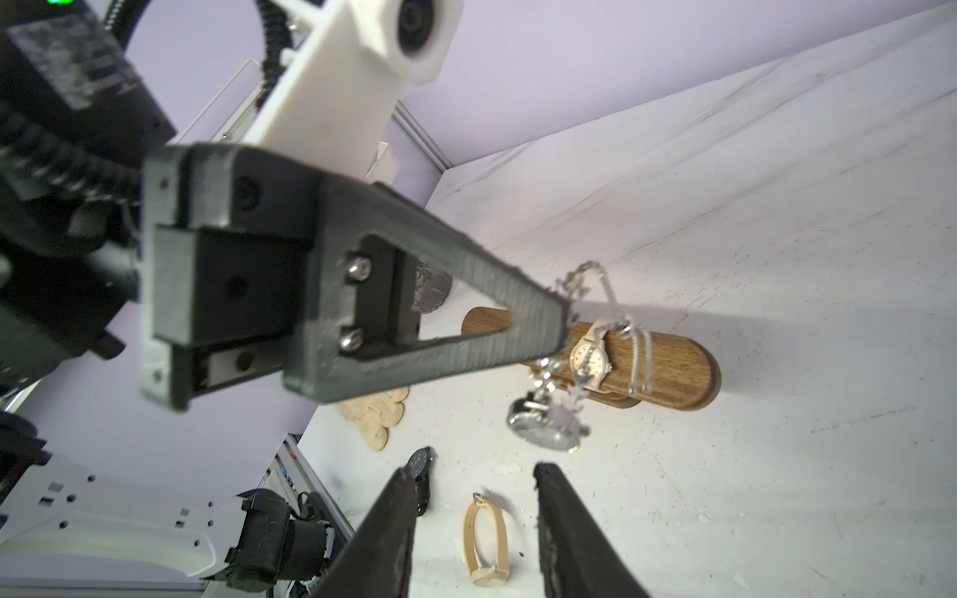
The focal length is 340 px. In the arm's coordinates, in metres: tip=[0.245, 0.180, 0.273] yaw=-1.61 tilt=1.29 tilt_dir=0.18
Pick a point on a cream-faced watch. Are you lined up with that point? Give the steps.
Cream-faced watch: at (589, 357)
Going straight down, the gripper lands at: (689, 574)
Error right in the picture ≈ -0.005 m
Error up in the picture ≈ 0.126 m
Picture right, in the arm's axes = (cos(yaw), sin(yaw)) = (cos(-1.61), sin(-1.61)) = (-0.039, -0.999)
Picture up, in the arm's axes = (-sin(yaw), cos(yaw)) = (0.999, -0.039)
Move = error right · picture right + error up · picture up = -0.005 · (-0.039, -0.999) + 0.126 · (0.999, -0.039) = (0.126, 0.000) m
Goal = tip + move = (0.245, 0.180) + (0.126, 0.000) = (0.371, 0.180) m
Length of the move = √(0.126² + 0.000²) = 0.126 m
Lined up (within 0.02 m)? 0.126 ≥ 0.02, so no
